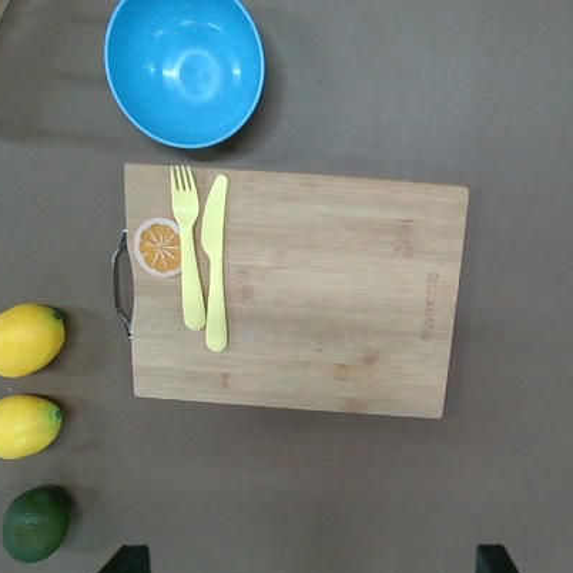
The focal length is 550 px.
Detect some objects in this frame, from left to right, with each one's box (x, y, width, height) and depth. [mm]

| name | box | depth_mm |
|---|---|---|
| green lime | [3, 485, 68, 78] | 576 |
| blue bowl | [104, 0, 161, 148] | 498 |
| wooden cutting board | [124, 164, 345, 254] | 552 |
| orange slice | [134, 218, 47, 59] | 532 |
| yellow fork | [171, 165, 34, 166] | 520 |
| yellow knife | [201, 174, 27, 178] | 531 |

